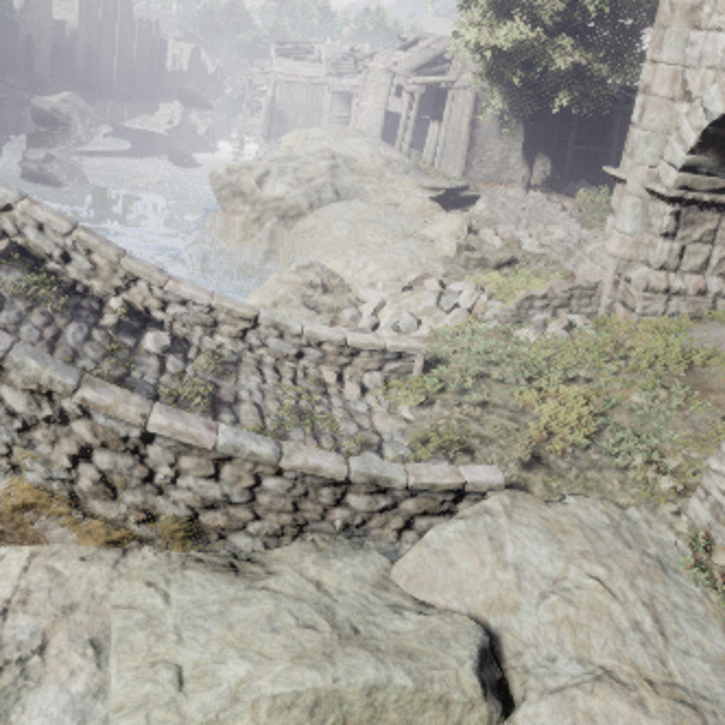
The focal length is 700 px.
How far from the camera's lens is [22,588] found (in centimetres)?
718

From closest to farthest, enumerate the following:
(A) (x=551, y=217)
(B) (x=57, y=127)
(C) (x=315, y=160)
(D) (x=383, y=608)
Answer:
(D) (x=383, y=608) → (A) (x=551, y=217) → (C) (x=315, y=160) → (B) (x=57, y=127)

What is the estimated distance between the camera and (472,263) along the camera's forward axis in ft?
54.7

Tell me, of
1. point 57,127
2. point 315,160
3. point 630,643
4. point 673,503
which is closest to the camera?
point 630,643

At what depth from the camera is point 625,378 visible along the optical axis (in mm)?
10815

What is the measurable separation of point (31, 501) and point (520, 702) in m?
4.94

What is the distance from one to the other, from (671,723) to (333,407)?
6.12 meters

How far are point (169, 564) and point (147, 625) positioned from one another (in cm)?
93

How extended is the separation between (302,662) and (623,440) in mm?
5424

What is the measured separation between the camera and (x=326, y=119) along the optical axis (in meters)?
61.9

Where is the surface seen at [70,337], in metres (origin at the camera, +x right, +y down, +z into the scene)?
(-3.51, -0.39, 9.09)

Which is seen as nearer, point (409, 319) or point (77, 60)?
point (409, 319)

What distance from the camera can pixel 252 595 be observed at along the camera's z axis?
23.7 ft

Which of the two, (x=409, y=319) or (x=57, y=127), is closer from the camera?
(x=409, y=319)

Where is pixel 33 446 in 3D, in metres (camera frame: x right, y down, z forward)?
(-3.10, 0.72, 7.39)

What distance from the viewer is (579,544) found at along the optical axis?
7.67 metres

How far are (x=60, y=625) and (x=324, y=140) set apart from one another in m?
33.6

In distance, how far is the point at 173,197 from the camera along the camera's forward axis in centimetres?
3502

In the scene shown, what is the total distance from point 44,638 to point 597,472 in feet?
20.6

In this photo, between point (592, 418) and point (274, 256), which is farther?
point (274, 256)

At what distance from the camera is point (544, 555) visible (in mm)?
7515

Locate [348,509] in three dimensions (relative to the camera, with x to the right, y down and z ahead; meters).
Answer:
(-0.11, 1.58, 8.33)

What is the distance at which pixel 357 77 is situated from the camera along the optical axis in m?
64.2
